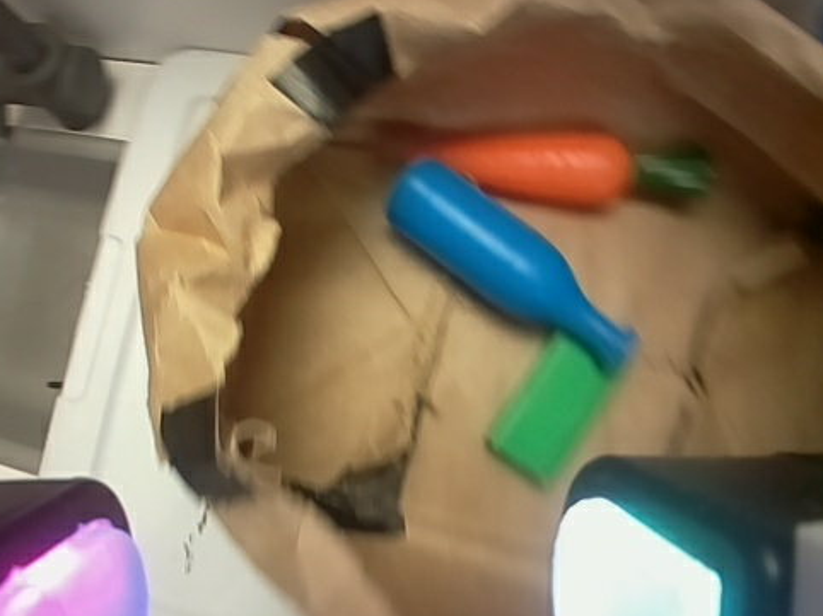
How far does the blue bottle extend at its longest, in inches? Around 4.5 in, longest side.
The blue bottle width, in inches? Probably around 1.3 in.
